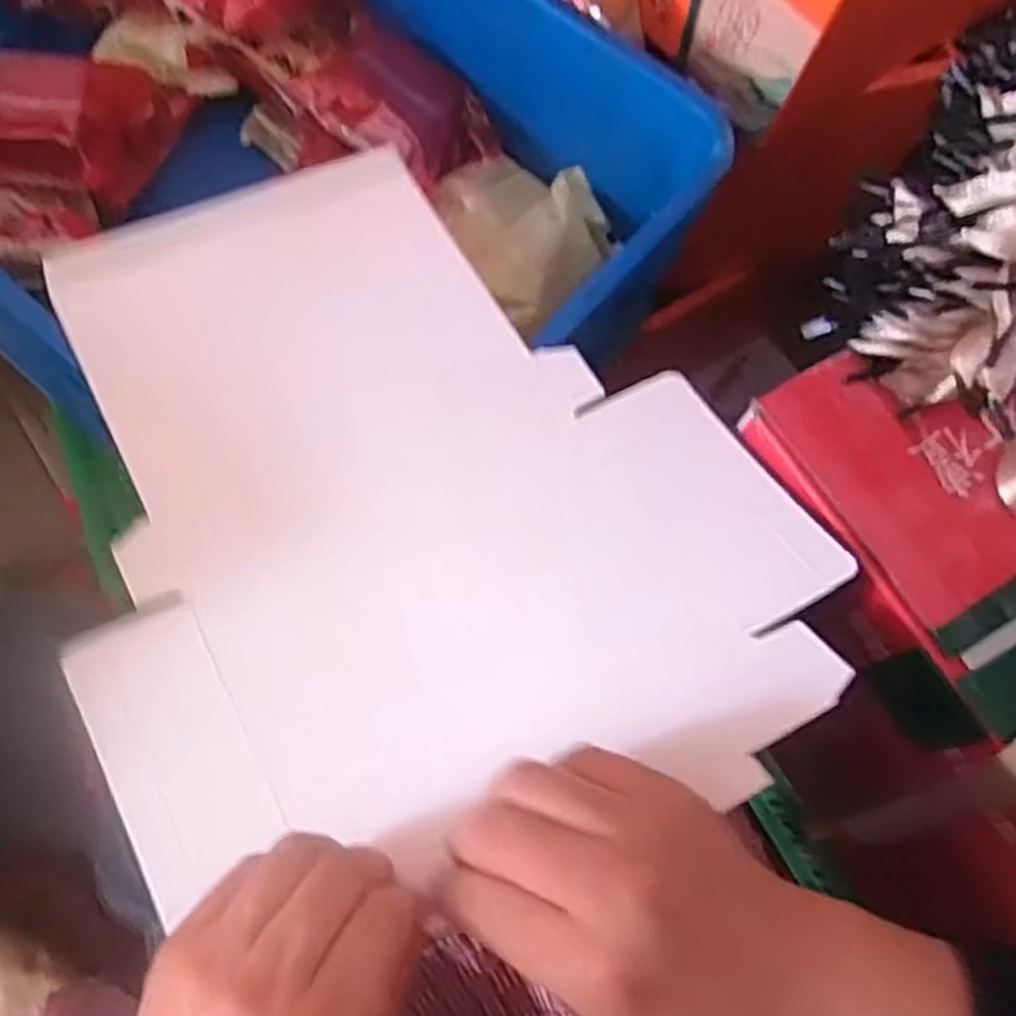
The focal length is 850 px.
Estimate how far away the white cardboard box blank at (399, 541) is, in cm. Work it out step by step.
Endpoints: (59, 664), (847, 664)
Actual size ≈ 33.8 cm
Size in pixels = 847 − 59 = 788 px
Depth = focal length × actual size ÷ size in pixels = 850 × 33.8 ÷ 788 = 36.5 cm
